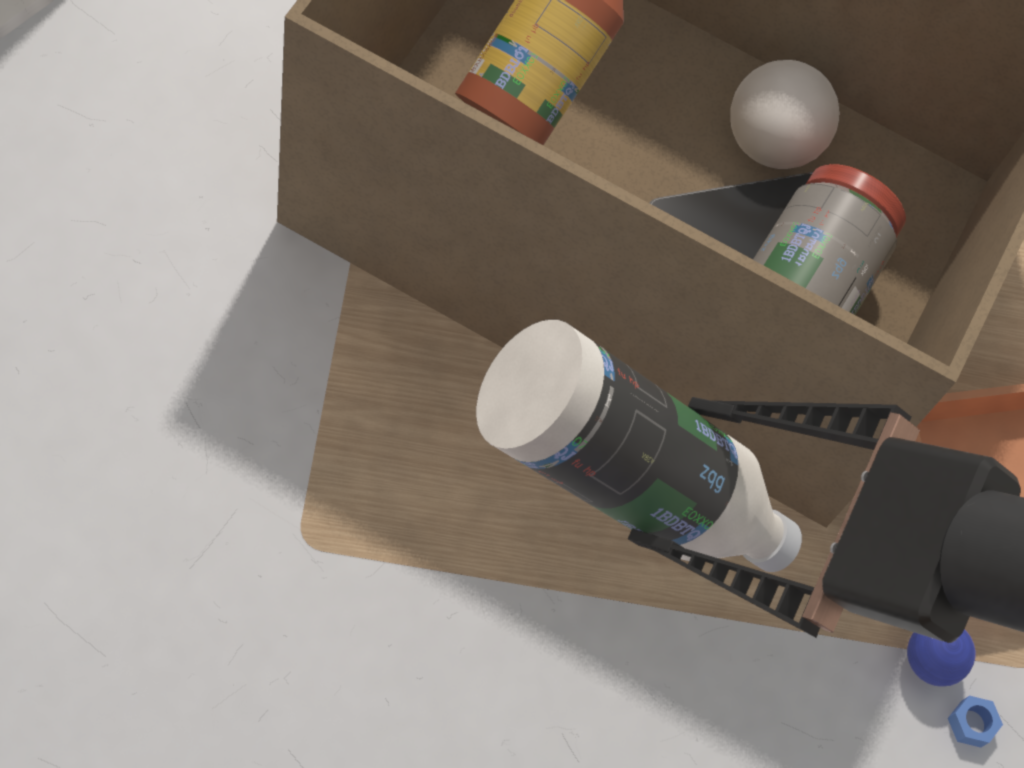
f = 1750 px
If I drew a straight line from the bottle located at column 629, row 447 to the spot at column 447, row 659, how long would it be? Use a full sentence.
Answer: The direct distance between the bottle located at column 629, row 447 and the spot at column 447, row 659 works out to 27cm.
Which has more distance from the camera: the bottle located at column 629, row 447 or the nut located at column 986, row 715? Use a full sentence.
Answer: Between the nut located at column 986, row 715 and the bottle located at column 629, row 447, the more distant from the lens is the nut.
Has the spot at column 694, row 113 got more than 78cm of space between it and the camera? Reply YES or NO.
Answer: YES
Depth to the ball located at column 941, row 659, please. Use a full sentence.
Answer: Seen from the camera, the ball located at column 941, row 659 lies at a depth of 103cm.
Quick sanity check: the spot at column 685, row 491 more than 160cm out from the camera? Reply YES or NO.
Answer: NO
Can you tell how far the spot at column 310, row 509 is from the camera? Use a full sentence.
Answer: From the viewpoint of this photo, the spot at column 310, row 509 is 105cm away.
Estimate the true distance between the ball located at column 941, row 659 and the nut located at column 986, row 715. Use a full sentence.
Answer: The ball located at column 941, row 659 and the nut located at column 986, row 715 sit about 5cm from each other.
